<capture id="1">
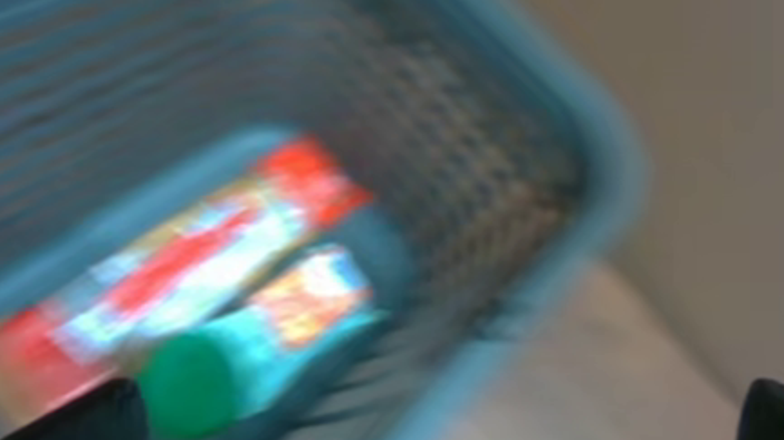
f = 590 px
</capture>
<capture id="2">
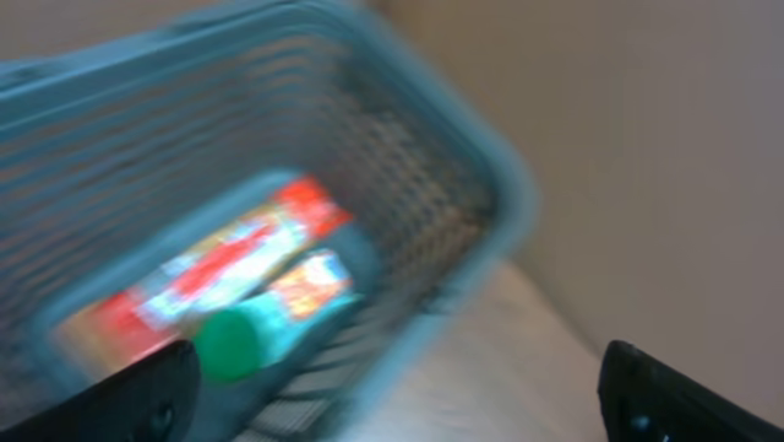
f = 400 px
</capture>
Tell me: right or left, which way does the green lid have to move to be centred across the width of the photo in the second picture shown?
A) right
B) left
A) right
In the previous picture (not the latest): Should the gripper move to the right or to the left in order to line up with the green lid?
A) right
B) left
B) left
